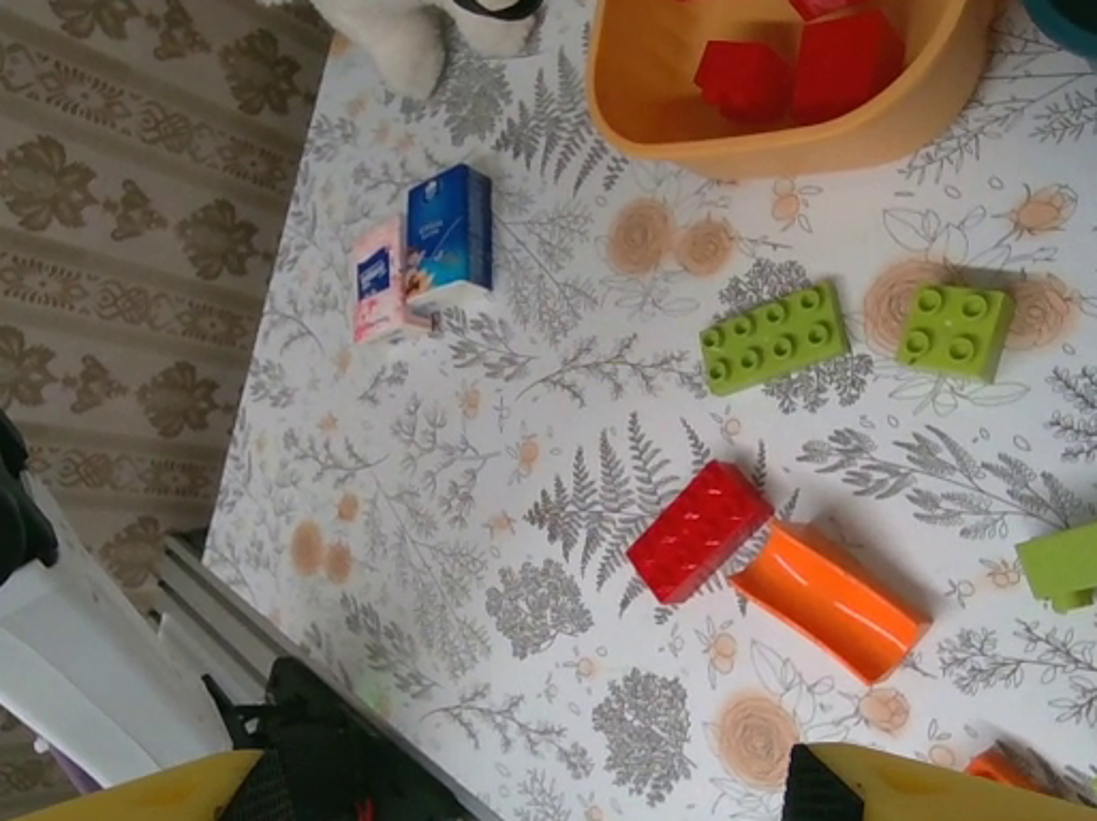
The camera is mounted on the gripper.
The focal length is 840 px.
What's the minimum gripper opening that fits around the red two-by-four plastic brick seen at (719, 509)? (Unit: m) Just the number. 0.034
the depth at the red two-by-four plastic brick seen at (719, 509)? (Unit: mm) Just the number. 365
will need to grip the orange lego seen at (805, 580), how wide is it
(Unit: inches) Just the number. 1.4
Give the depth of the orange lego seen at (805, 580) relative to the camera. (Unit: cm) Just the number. 33.0
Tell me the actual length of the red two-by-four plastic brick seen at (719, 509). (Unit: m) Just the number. 0.065
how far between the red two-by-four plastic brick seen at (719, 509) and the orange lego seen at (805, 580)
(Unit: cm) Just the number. 5.1
